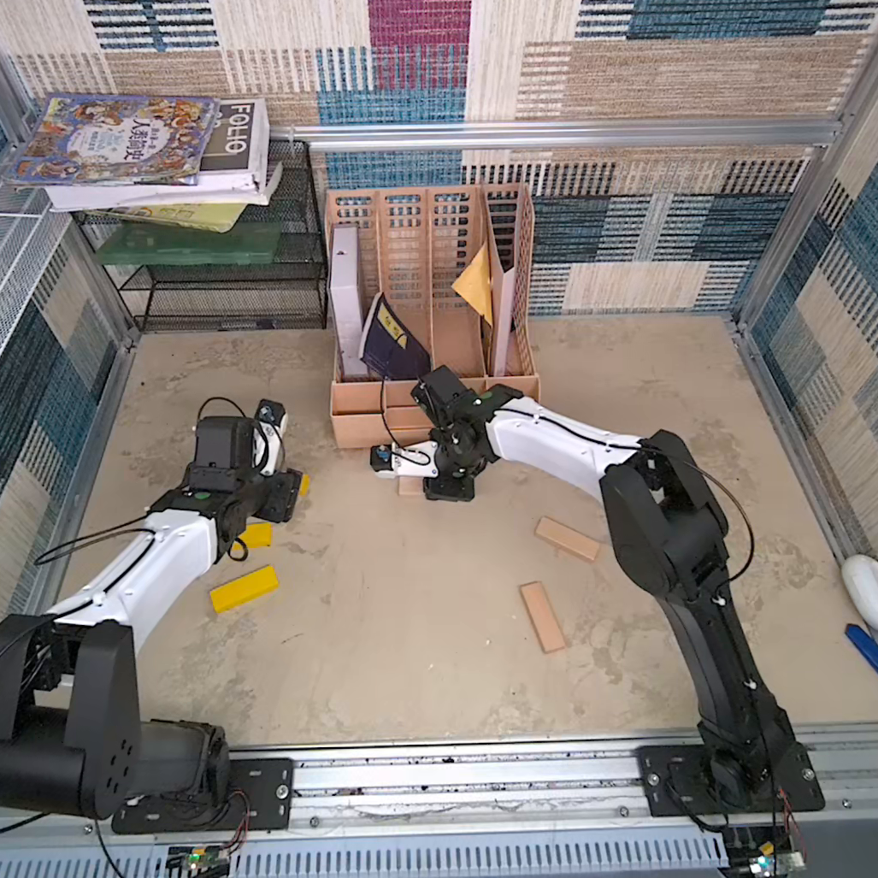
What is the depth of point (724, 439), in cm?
106.3
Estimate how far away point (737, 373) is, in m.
1.153
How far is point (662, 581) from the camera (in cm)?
57.8
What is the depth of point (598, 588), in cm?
90.9
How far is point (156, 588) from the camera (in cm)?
52.8
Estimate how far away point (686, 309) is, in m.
1.265
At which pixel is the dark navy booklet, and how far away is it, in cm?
(388, 345), 107.1 cm
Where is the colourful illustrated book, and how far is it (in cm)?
(91, 147), 81.9 cm
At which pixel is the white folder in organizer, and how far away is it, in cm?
(346, 275), 100.2 cm
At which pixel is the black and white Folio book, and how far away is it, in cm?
(237, 168), 81.7 cm
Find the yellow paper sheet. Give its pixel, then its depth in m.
(475, 282), 0.923 m
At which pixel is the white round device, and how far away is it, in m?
(871, 586), 0.856 m
